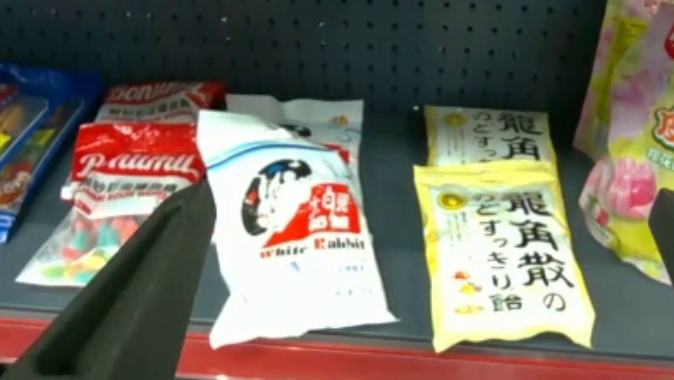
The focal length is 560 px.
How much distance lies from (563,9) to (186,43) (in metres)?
0.369

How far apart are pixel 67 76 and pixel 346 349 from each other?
424 millimetres

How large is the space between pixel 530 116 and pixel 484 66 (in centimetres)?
7.2

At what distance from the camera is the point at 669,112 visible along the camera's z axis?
0.406 metres

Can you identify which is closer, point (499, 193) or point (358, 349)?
point (358, 349)

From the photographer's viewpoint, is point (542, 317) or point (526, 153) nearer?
point (542, 317)

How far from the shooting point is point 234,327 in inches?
16.31

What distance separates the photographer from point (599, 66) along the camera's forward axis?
1.689 ft

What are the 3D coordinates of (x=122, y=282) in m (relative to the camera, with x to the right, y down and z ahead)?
(-0.036, 0.016, 0.100)

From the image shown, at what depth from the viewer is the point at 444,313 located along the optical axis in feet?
1.378

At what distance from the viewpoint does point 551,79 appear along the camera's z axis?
0.570 m

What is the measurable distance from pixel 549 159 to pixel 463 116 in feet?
0.328

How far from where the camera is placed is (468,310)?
0.419m

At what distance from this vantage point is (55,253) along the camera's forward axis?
18.80 inches

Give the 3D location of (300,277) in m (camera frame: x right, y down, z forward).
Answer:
(-0.027, 0.066, 0.424)

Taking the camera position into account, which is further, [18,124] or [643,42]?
[18,124]

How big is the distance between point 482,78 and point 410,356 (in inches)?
12.03

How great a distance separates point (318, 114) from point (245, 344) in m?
0.259

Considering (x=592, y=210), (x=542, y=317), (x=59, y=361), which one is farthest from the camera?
(x=592, y=210)

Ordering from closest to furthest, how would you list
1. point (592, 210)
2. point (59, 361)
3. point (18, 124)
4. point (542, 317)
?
point (59, 361), point (542, 317), point (592, 210), point (18, 124)

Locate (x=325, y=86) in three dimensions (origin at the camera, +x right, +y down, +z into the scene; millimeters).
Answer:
(-10, -108, 616)

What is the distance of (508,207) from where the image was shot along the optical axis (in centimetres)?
48.7

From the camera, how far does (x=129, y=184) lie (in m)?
0.511
